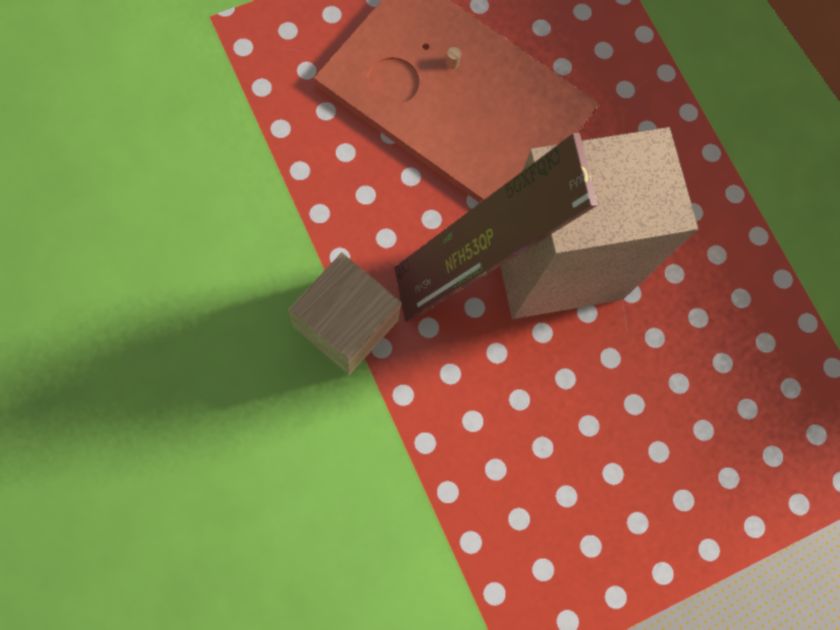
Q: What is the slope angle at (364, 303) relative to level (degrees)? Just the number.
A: 0
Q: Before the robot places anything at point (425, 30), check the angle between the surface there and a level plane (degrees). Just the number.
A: 0
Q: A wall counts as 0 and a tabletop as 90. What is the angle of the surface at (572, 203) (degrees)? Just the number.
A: 25
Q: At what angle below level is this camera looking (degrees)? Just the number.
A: 75
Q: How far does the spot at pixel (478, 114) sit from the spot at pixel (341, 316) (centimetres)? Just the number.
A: 20
